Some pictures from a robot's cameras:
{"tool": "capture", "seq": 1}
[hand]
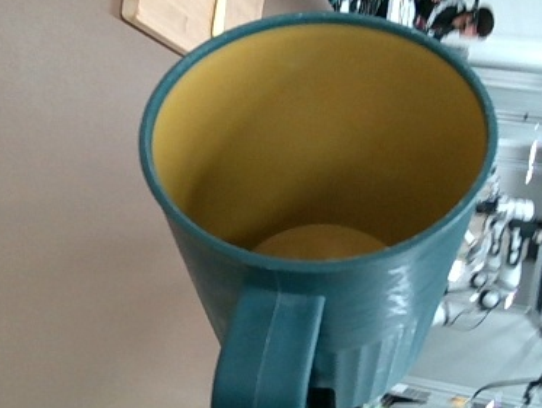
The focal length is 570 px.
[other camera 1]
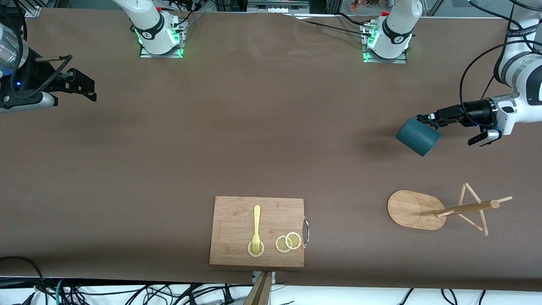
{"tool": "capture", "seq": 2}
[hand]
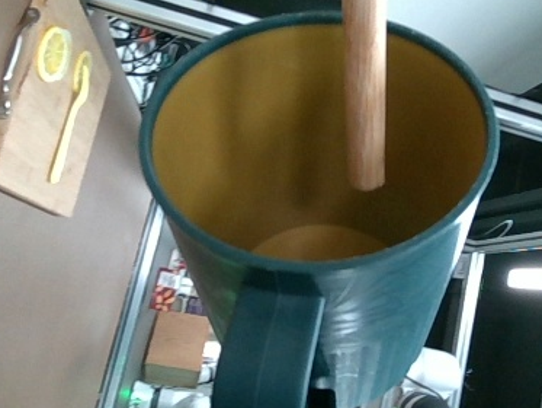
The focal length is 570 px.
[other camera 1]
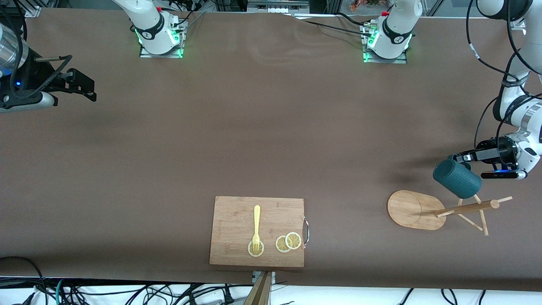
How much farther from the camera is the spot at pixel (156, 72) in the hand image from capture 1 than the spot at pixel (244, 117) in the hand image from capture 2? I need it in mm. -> 456mm.
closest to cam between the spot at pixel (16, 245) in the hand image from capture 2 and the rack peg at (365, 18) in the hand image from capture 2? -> The rack peg at (365, 18) in the hand image from capture 2.
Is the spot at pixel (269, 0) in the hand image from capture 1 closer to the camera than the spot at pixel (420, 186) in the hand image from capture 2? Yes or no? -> No.
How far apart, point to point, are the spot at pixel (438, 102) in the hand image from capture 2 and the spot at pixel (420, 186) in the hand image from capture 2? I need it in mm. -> 30mm.
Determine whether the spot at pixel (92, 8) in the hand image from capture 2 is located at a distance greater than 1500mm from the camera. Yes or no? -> No.
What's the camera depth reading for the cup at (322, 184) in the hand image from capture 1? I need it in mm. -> 190mm.
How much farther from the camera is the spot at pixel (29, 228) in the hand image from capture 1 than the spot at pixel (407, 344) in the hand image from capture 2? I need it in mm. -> 324mm.
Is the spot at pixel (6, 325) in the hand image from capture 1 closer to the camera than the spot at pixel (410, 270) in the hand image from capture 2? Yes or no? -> No.
